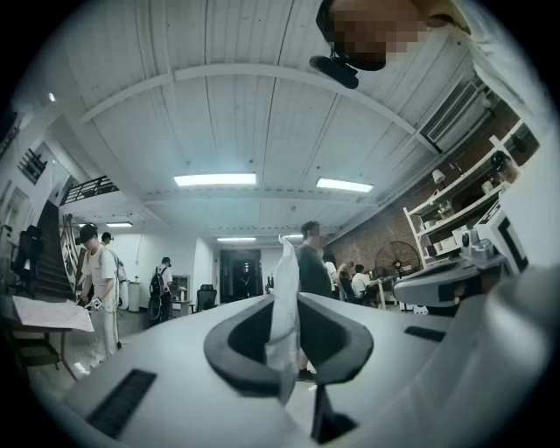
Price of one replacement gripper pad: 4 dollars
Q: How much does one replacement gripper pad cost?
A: One replacement gripper pad costs 4 dollars.
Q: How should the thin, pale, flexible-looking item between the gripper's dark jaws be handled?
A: Hold it gently but securely so that it doesn't slip, crease or tear.
Q: Between the ceiling seen at (x=262, y=115) and the spot at (x=397, y=199), how far is it?
A: 10.9 ft
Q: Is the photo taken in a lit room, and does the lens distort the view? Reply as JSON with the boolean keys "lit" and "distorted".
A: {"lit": true, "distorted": true}
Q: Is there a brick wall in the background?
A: Yes, there is.
